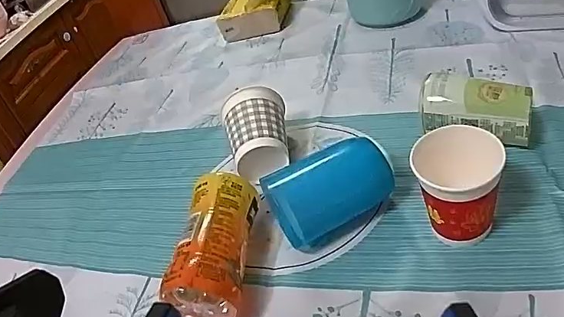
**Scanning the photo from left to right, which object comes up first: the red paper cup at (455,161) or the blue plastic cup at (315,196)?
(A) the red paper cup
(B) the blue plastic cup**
B

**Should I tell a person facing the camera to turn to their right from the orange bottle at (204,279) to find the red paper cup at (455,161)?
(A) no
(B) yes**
A

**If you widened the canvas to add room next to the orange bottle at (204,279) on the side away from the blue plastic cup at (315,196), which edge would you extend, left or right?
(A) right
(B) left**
B

